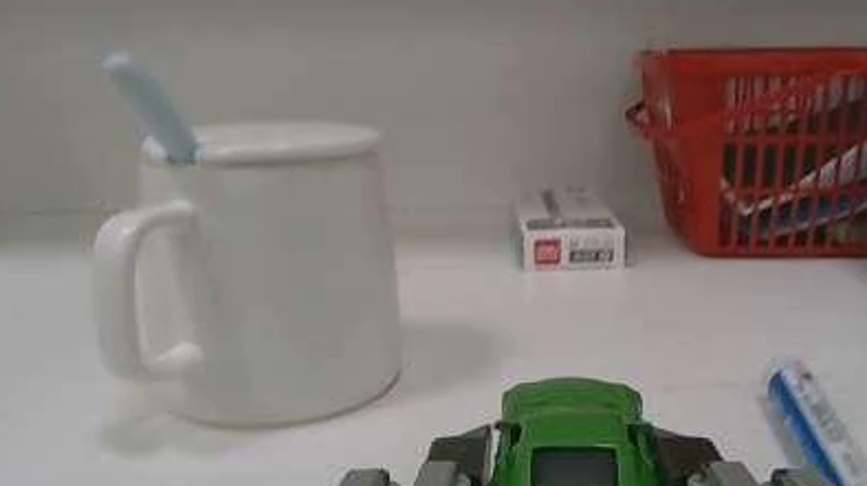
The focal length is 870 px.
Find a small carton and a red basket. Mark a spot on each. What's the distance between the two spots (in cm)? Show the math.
Small carton: at (568, 229), depth ≈ 48.3 cm
Red basket: at (769, 137), depth ≈ 47.1 cm
Gap in the image plane ≈ 12.0 cm
Depth gap = 48.3 - 47.1 = 1.2 cm
Total distance = sqrt(gap in the image plane^2 + depth gap^2) = sqrt(12.0^2 + 1.2^2) = 12.1 cm
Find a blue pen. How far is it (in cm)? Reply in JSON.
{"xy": [804, 407], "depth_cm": 27.2}
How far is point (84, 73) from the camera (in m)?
0.636
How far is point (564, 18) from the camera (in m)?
0.623
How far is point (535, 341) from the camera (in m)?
0.375
